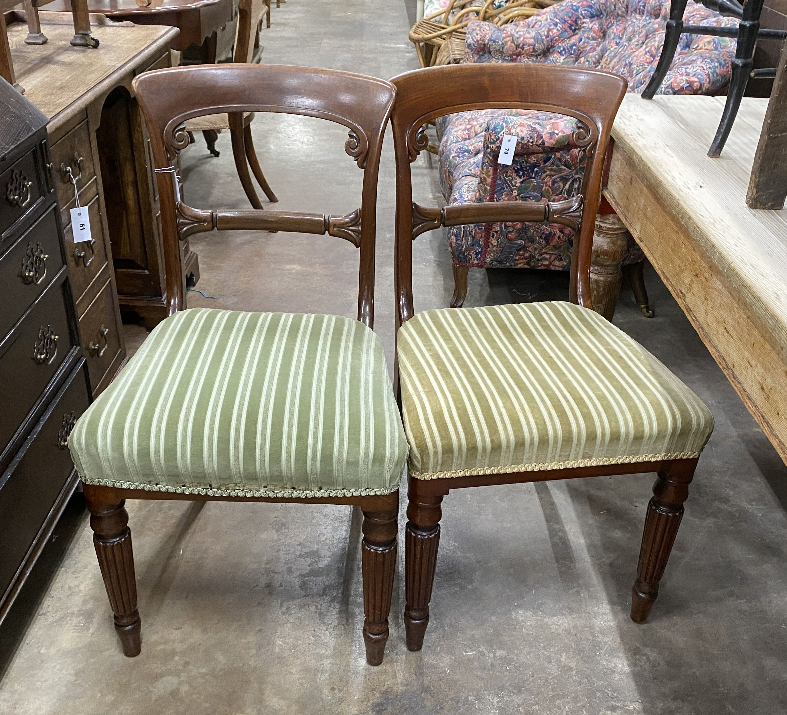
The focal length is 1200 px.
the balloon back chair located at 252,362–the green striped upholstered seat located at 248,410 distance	12 cm
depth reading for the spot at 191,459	160 cm
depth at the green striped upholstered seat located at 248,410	164 cm
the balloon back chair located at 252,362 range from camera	174 cm
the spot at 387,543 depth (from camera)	169 cm
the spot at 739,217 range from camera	162 cm
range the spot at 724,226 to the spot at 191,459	78 cm
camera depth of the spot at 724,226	160 cm
